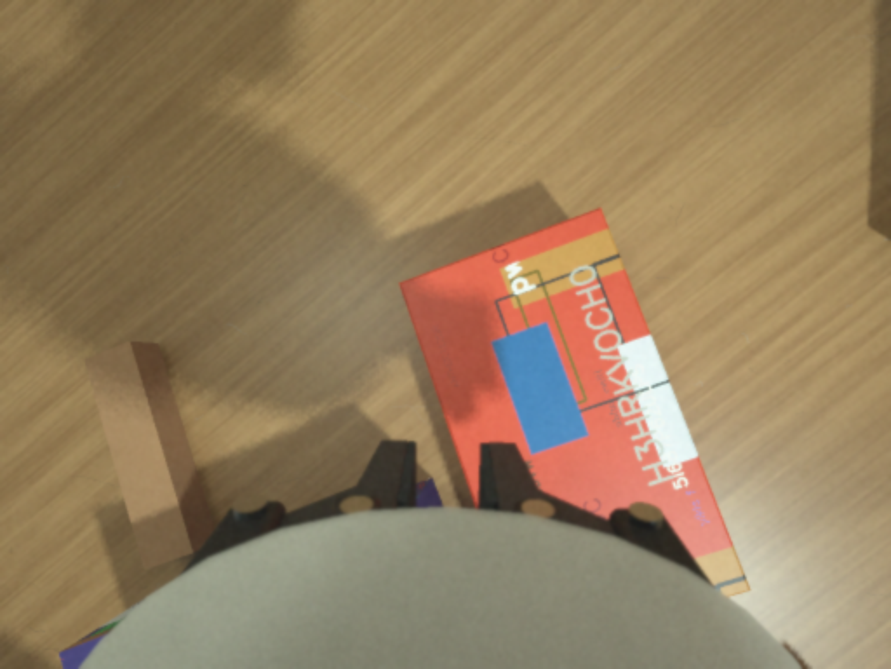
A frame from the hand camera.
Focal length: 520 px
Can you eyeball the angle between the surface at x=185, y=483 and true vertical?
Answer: 0 deg
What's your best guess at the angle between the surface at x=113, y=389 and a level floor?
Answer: 0 deg
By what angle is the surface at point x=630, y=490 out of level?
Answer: 0 deg
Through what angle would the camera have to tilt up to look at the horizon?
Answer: 82 deg
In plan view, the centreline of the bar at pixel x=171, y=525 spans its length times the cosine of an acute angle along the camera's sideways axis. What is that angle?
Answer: 70 deg
